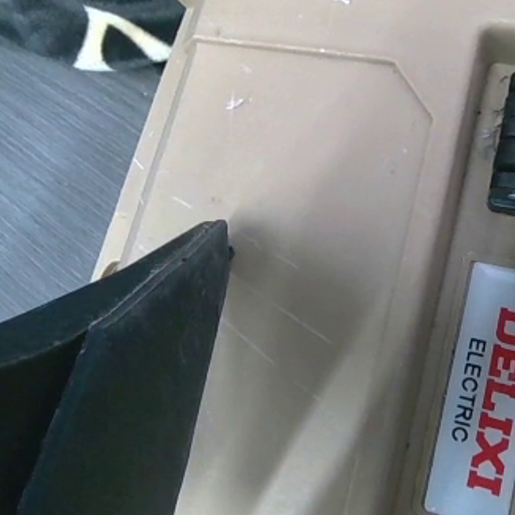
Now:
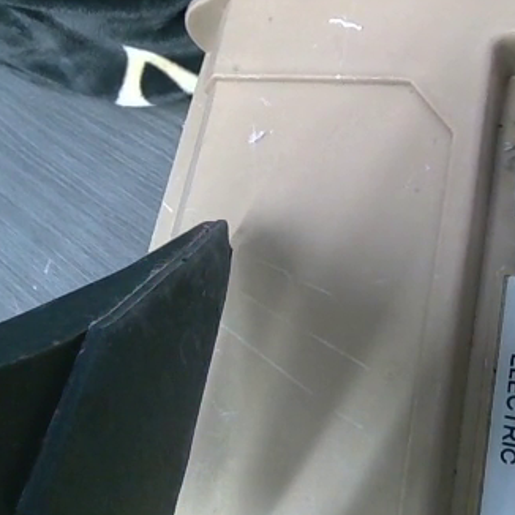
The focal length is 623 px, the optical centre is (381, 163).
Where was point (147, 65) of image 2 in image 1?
[110, 28]
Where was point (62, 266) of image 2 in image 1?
[10, 234]
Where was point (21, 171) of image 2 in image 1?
out of view
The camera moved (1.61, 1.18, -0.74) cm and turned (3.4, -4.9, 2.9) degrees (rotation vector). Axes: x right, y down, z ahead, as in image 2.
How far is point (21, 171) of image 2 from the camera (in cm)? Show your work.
In image 1: out of view, so can't triangulate
Depth ≈ 47.8 cm
